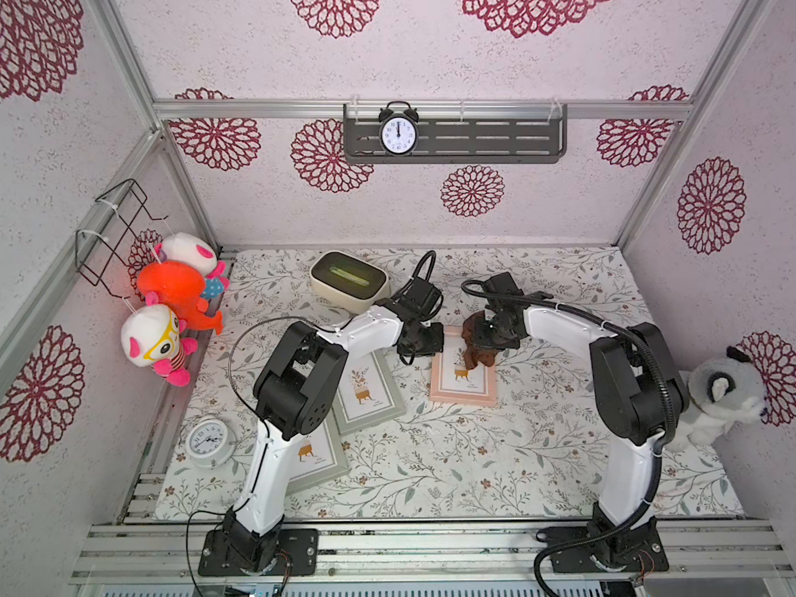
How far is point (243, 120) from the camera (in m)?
0.98
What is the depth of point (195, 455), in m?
0.82
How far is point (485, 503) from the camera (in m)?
0.81
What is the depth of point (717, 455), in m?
0.86
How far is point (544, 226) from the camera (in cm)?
124.4
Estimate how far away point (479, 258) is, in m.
1.22
